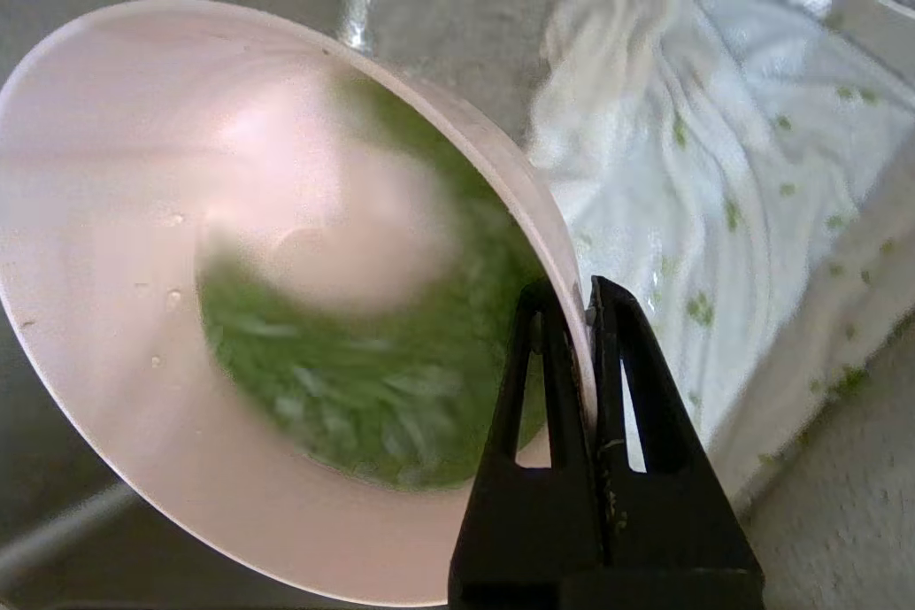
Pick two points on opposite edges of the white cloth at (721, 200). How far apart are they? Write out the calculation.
Real span ≈ 26.4 cm
Edges: (543, 51), (886, 338)
Apparent span = sqrt((886 - 543)^2 + (338 - 51)^2) = 447 px
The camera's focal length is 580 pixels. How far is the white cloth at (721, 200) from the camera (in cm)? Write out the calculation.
Distance from the camera = focal length * real span / apparent span = 580 * 26.4 / 447 = 34.3 cm
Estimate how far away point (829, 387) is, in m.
0.35
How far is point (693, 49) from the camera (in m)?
0.33
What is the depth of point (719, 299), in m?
0.36
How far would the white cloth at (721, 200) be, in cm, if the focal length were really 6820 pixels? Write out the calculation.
Distance from the camera = focal length * real span / apparent span = 6820 * 26.4 / 447 = 402.8 cm
